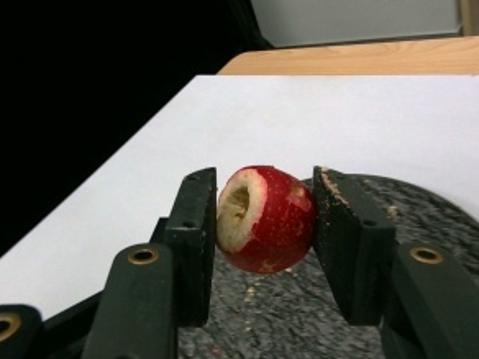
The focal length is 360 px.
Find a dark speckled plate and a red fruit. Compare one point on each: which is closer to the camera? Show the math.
Dark speckled plate: pixel (276, 323), depth: about 21.9 cm
Red fruit: pixel (266, 210), depth: about 8.8 cm
Depths: 8.8 < 21.9
Closer to the camera: red fruit
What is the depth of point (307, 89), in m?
0.41
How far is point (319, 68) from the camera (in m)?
0.44
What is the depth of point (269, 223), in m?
0.09
